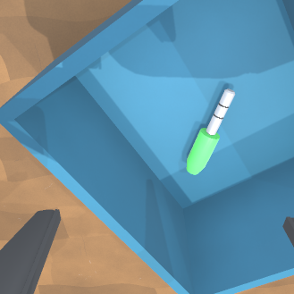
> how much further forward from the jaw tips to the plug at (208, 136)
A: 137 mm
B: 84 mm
B
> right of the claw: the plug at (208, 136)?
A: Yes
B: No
A
